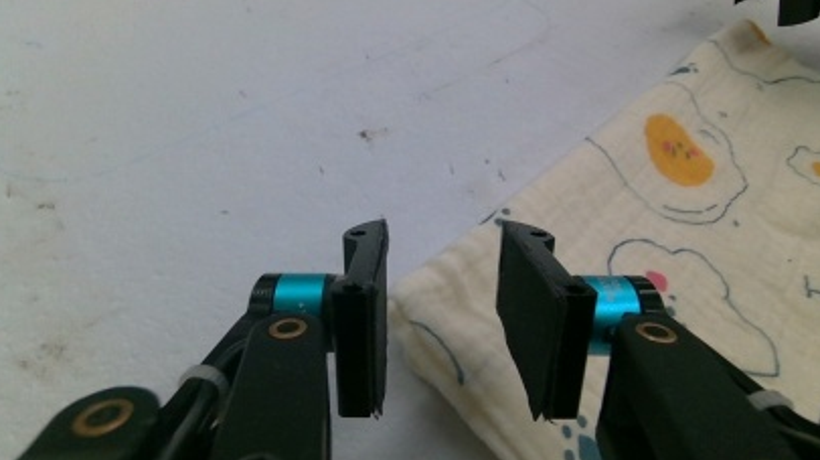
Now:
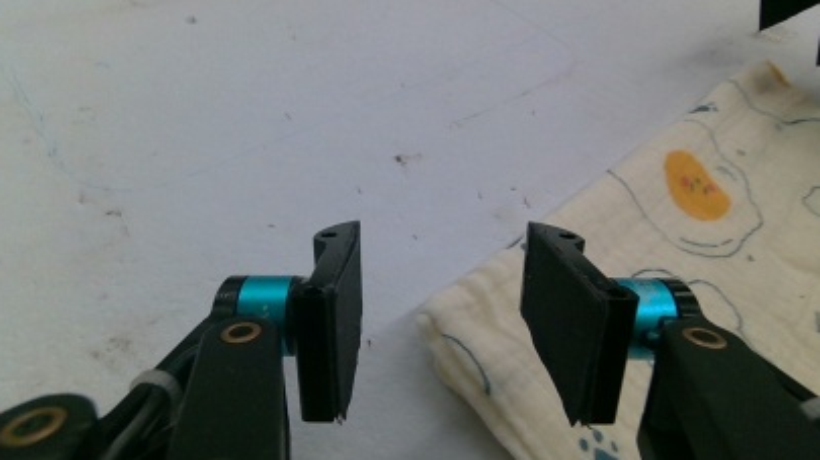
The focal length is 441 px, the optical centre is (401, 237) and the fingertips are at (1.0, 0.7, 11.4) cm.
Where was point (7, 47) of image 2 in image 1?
out of view
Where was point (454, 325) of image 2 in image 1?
[422, 311]
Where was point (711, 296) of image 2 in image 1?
[697, 265]
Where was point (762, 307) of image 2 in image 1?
[749, 273]
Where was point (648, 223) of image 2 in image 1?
[630, 191]
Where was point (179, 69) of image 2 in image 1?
[121, 47]
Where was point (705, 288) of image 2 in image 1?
[690, 257]
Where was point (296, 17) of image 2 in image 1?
out of view
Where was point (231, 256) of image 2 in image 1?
[181, 247]
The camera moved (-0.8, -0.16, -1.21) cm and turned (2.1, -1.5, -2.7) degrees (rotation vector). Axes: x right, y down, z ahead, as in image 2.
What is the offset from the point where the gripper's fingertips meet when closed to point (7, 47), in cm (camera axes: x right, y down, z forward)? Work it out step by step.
In image 1: out of view, so can't triangulate
Estimated depth ≈ 21.0 cm
Right of the camera = (x - centre x) · depth / focal length = (7 - 401) · 21.0 / 441 = -18.8 cm
Down from the camera = (y - centre y) · depth / focal length = (47 - 237) · 21.0 / 441 = -9.0 cm
From the fingertips = (right, down, depth) - fingertips = (-18.8, -9.0, 21.0) - (1.0, 0.7, 11.4) = (-19.8, -9.7, 9.6) cm
Between the fingers? no
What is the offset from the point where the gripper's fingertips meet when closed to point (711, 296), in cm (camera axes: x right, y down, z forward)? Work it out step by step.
In image 1: (697, 265)
Lens distortion: small
With the camera's turn undone = (697, 265) rotated by (-2.1, 1.5, 2.7) degrees = (713, 296)
Shift in x = 713 - 711 = 2 px, too small to triangulate
Estimated depth ≈ 17.4 cm
Right of the camera ≈ 12.4 cm
Down from the camera ≈ 2.4 cm
From the fingertips = (right, down, depth) - fingertips = (12.4, 2.4, 17.4) - (1.0, 0.7, 11.4) = (11.4, 1.7, 6.0) cm
Between the fingers? no
